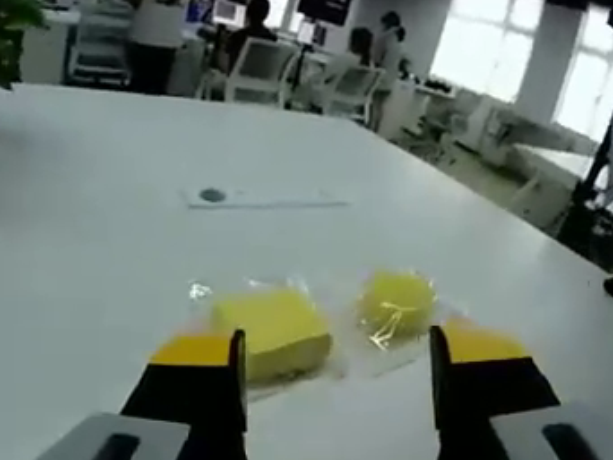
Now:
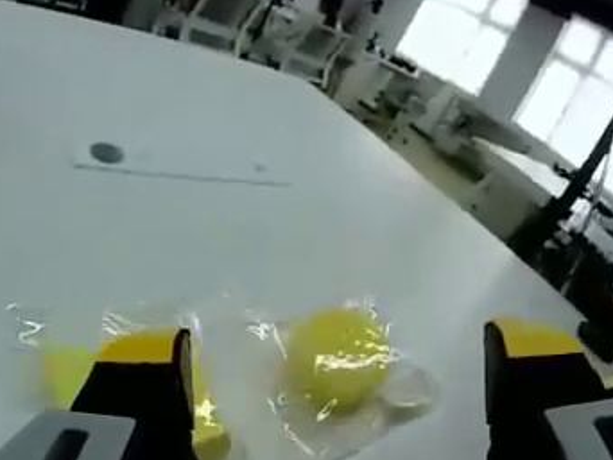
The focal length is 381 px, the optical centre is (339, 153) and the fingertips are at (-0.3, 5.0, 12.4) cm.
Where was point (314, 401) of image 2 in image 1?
[383, 323]
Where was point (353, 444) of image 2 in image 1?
[412, 355]
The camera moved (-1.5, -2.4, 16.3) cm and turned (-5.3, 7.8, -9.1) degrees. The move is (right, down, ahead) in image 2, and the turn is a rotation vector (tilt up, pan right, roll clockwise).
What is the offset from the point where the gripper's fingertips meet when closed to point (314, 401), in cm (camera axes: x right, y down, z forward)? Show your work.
Match in image 1: (383, 323)
Lens distortion: too large to triangulate
Estimated depth ≈ 22.4 cm
Right of the camera ≈ -1.7 cm
Down from the camera ≈ 17.3 cm
Offset = (right, down, depth) - fingertips = (-1.7, 17.3, 22.4) - (-0.3, 5.0, 12.4) = (-1.4, 12.3, 10.0) cm
Would closing now pinch that exact spot? no
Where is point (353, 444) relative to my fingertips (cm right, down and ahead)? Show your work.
Match in image 1: (412, 355)
Lens distortion: too large to triangulate
Estimated depth ≈ 21.0 cm
Right of the camera ≈ 1.0 cm
Down from the camera ≈ 20.5 cm
Offset = (right, down, depth) - fingertips = (1.0, 20.5, 21.0) - (-0.3, 5.0, 12.4) = (1.3, 15.5, 8.6) cm
Would closing now pinch that exact spot? no
